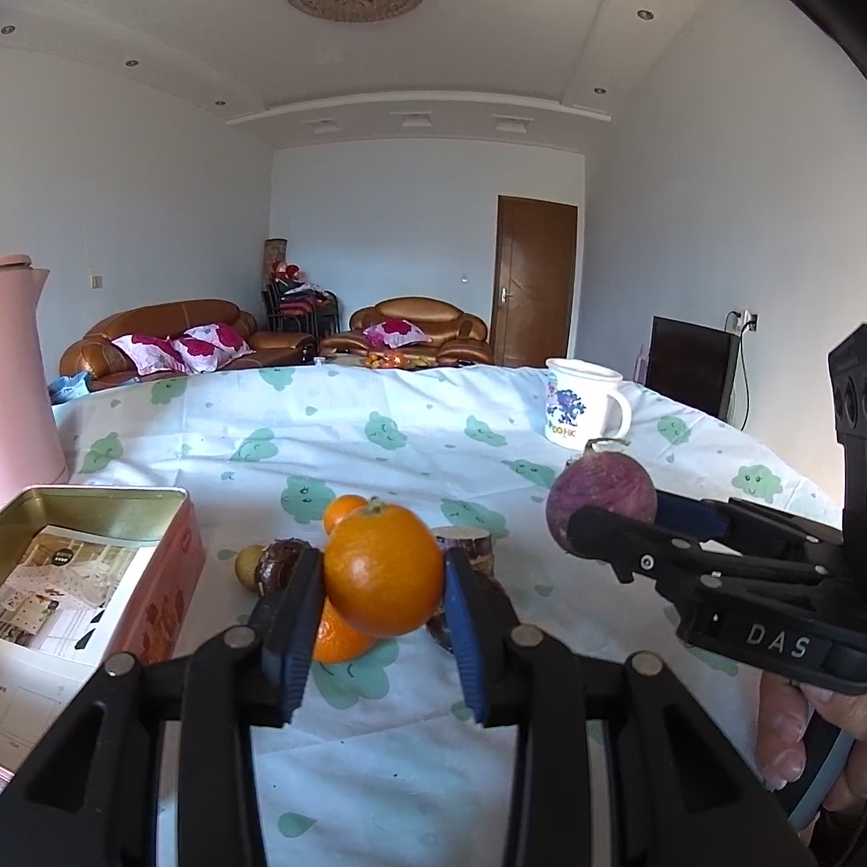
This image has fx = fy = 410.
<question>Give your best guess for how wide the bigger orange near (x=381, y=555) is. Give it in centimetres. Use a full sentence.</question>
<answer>The width across the bigger orange near (x=381, y=555) works out to 3.4 cm.</answer>
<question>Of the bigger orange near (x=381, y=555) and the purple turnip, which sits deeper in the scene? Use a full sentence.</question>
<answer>Looking at the bigger orange near (x=381, y=555) and the purple turnip, the one further back is the purple turnip.</answer>
